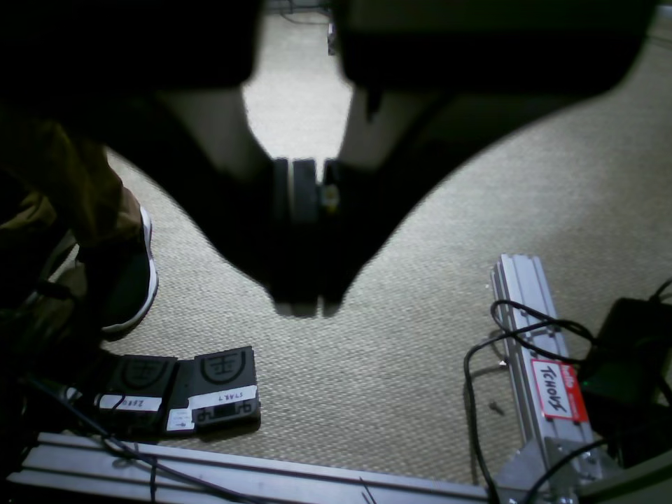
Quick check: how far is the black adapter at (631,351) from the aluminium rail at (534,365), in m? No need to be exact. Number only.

0.13

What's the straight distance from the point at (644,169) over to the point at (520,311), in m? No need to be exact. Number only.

0.53

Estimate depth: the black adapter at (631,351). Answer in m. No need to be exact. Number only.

0.56

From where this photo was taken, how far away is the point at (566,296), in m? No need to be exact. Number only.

0.69

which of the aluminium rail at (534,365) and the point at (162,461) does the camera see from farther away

aluminium rail at (534,365)

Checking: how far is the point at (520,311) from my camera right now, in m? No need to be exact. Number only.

0.63

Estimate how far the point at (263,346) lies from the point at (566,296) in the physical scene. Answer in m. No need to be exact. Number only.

0.52

